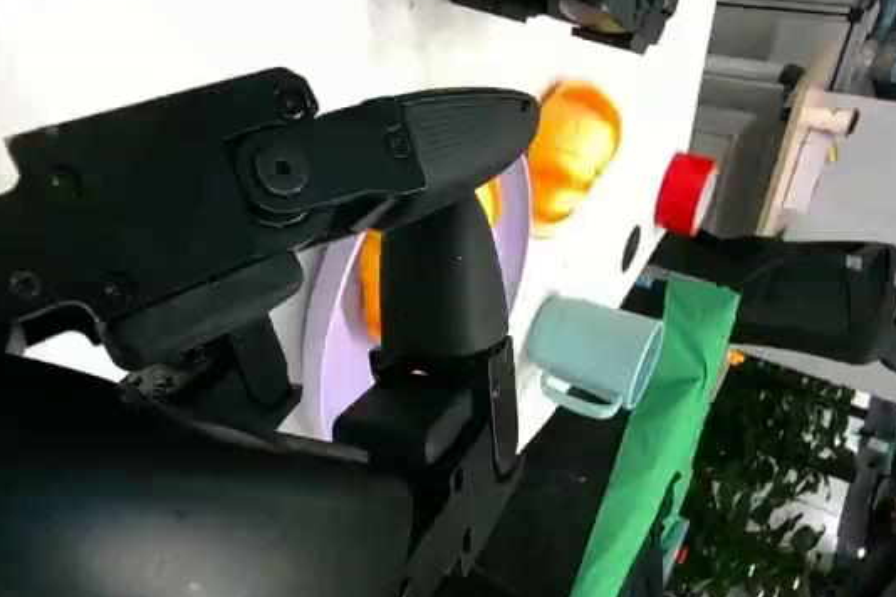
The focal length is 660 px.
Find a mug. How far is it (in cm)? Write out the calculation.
Location: (593, 353)
Edges: (524, 341), (650, 376)
Apparent span = sqrt((650 - 524)^2 + (376 - 341)^2) = 131 px
Physical span ≈ 11.6 cm
Distance from the camera = focal length * physical span / apparent span = 660 * 11.6 / 131 = 58.4 cm
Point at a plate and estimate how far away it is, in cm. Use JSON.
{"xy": [322, 353], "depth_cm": 26.8}
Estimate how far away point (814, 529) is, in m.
4.198
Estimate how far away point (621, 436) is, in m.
1.030
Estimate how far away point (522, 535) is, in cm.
92.0
